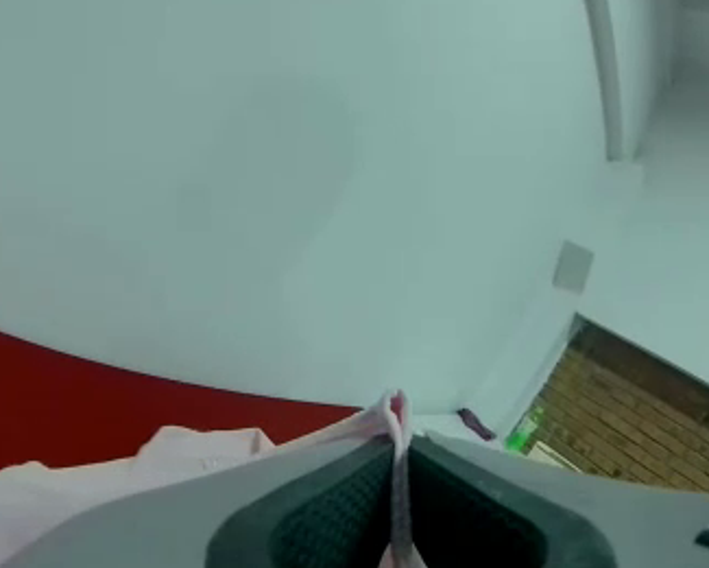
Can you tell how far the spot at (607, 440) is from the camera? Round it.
It's roughly 44 inches from the lens.
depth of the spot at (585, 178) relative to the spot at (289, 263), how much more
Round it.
The spot at (585, 178) sits 23 inches further back.
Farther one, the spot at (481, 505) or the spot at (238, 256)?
The spot at (238, 256) is further away.
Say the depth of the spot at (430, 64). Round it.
It's about 20 inches away.
